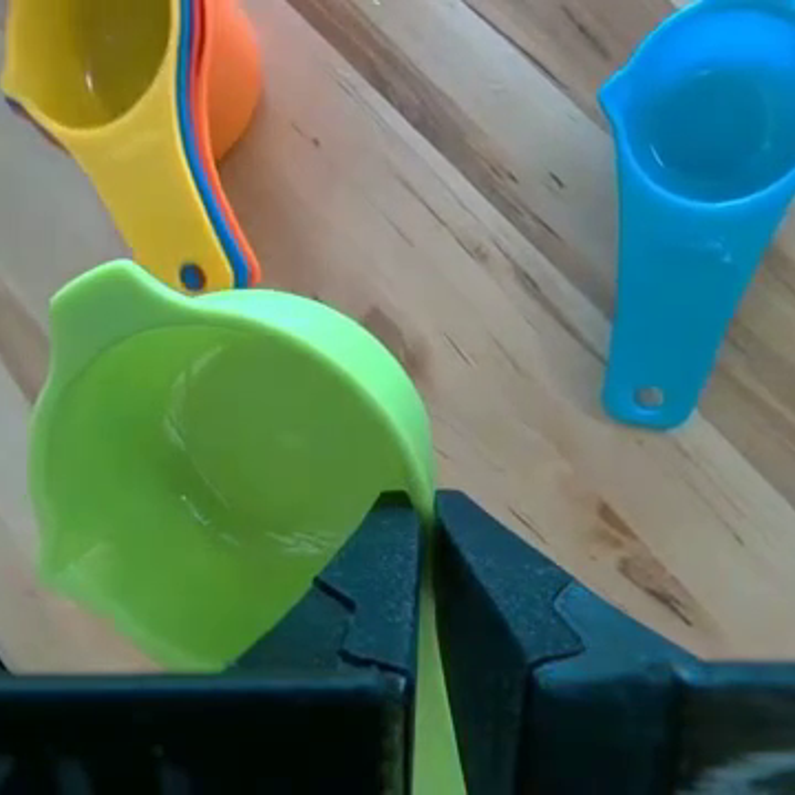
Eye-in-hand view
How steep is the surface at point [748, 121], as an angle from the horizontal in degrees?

31

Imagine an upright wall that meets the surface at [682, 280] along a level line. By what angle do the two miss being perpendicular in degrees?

15

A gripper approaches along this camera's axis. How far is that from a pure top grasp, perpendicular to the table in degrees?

16

